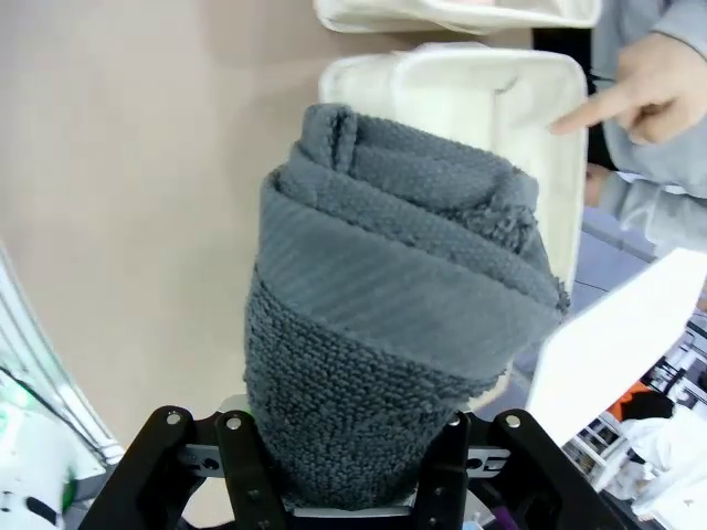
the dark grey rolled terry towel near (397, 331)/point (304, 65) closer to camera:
The dark grey rolled terry towel near (397, 331).
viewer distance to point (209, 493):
46.8 centimeters.
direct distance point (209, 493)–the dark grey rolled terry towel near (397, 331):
52.7 centimeters.
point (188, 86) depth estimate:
28.1 centimeters.
